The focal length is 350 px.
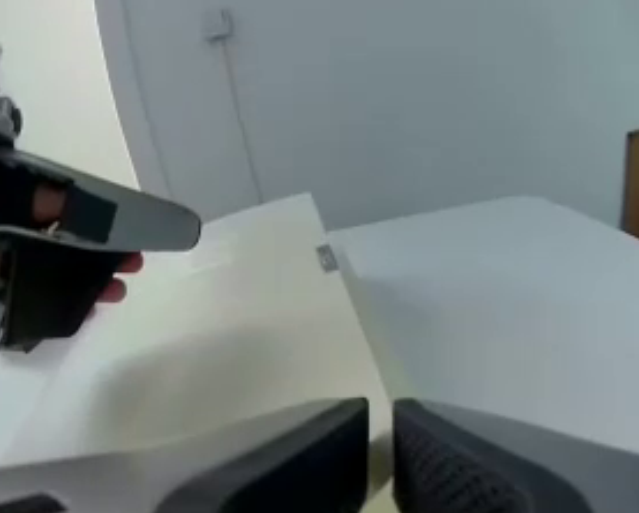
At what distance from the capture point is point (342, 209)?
3.534 ft

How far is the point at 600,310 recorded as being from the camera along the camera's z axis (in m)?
0.238

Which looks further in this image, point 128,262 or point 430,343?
point 430,343

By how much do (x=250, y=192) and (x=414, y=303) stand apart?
84.2 centimetres

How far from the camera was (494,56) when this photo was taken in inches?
33.42

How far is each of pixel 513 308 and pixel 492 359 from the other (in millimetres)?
68

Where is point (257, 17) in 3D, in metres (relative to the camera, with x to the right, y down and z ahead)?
(-0.195, -0.663, 0.858)

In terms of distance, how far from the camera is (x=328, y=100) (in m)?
0.943

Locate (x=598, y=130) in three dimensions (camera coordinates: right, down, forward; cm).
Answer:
(94.2, -42.3, 90.8)

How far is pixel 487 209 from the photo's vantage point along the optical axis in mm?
498

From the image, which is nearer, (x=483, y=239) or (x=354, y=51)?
(x=483, y=239)

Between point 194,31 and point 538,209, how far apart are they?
1003 mm

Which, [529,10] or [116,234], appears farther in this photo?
[529,10]

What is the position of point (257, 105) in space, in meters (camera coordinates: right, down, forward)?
(-0.190, -0.435, 0.962)

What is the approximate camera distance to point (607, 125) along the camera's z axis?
2.946ft

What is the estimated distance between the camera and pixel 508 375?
0.218 m

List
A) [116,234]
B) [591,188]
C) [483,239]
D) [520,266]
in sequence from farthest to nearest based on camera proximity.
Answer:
[591,188] > [483,239] > [520,266] > [116,234]

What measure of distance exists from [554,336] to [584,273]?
0.107 meters

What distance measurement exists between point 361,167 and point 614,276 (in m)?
0.823

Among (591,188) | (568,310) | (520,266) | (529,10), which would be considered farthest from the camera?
(591,188)

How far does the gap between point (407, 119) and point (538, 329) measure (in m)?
0.846

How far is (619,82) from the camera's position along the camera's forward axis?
0.830m

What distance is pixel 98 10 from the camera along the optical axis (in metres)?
0.844
